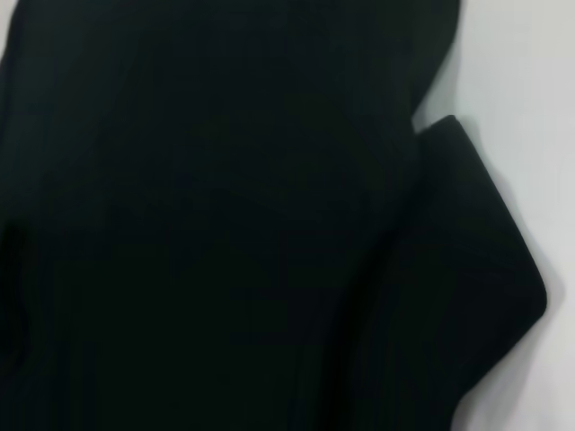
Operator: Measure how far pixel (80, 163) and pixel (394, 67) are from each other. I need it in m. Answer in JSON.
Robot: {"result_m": 0.261}
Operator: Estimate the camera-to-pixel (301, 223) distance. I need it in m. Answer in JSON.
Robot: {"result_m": 0.304}
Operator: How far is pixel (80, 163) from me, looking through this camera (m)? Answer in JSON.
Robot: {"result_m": 0.436}
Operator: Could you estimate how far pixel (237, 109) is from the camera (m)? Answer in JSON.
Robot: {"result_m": 0.372}
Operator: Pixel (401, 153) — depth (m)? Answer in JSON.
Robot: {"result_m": 0.290}
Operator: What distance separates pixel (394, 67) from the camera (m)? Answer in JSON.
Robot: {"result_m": 0.319}
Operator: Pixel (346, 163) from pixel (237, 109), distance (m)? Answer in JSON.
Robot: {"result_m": 0.104}
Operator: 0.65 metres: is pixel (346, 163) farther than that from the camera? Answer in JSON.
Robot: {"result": false}
